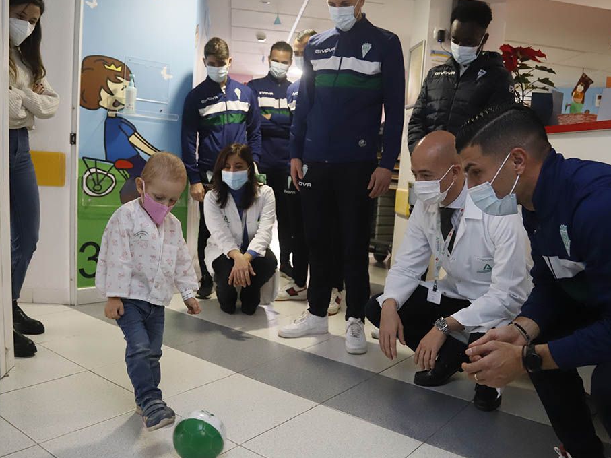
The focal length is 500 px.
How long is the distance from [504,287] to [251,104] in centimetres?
242

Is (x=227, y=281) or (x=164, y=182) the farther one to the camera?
(x=227, y=281)

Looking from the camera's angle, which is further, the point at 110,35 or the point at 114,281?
the point at 110,35

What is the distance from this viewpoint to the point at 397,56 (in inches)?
97.1

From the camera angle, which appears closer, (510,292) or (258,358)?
(510,292)

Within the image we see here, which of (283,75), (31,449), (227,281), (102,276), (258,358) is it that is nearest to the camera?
(31,449)

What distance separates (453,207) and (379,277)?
2466 mm

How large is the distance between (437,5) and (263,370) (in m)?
3.93

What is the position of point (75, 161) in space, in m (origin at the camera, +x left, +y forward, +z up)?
(1.31, 2.94, 0.38)

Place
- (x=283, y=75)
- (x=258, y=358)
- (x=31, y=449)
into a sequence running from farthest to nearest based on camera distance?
(x=283, y=75) > (x=258, y=358) > (x=31, y=449)

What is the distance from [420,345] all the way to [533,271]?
447mm

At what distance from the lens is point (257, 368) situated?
2160 millimetres

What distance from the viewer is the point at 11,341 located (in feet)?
6.46

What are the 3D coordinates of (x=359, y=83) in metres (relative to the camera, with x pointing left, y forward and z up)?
(-0.27, 2.48, 0.71)

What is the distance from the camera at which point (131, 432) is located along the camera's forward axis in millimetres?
1579

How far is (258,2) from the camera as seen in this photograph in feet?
18.5

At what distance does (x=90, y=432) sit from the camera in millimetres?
1562

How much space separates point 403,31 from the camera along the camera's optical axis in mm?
6260

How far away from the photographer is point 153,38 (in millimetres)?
3276

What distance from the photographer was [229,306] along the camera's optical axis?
9.96 feet

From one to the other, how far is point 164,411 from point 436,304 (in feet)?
3.56

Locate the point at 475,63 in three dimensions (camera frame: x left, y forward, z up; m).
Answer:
(-0.87, 2.57, 0.84)

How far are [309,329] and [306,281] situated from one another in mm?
1016
